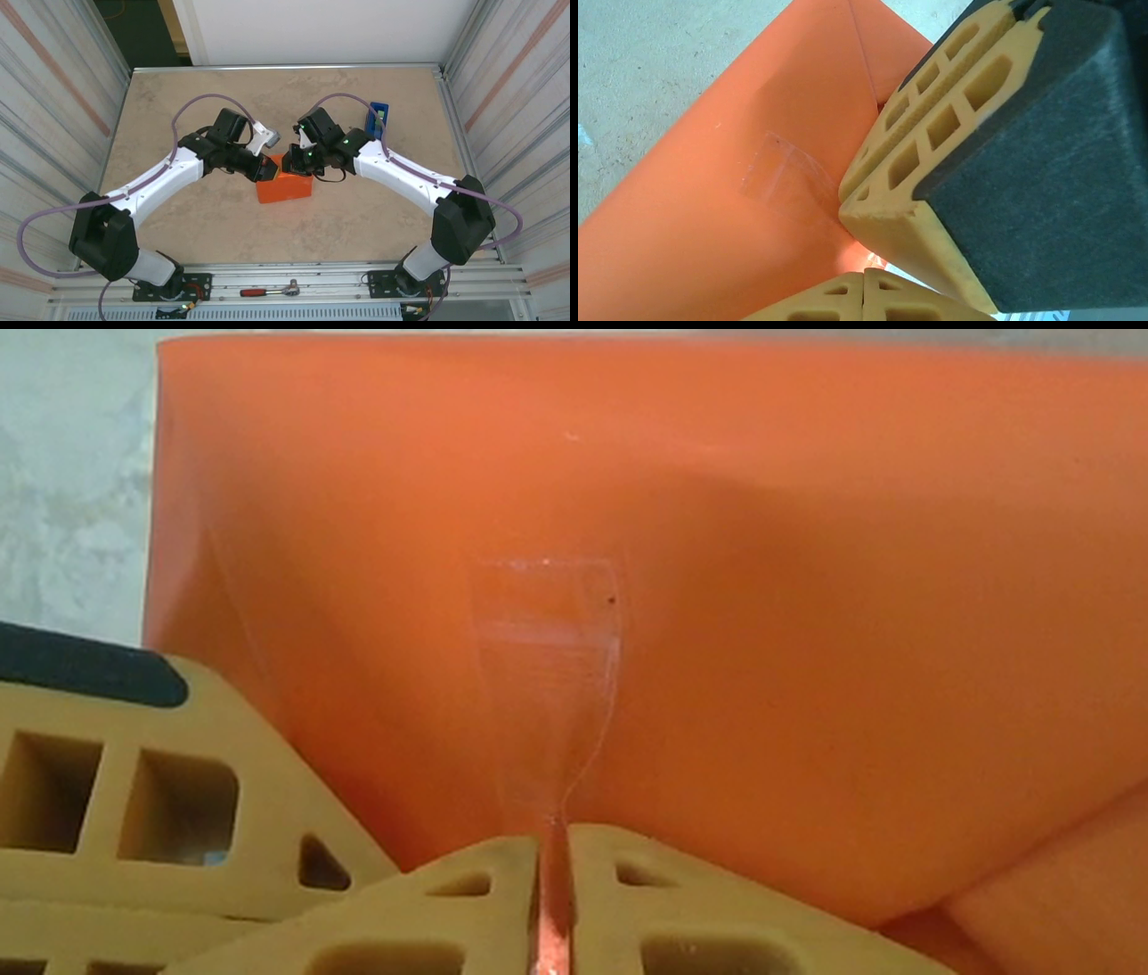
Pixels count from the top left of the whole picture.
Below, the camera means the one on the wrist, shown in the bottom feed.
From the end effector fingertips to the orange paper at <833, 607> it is 4 centimetres.
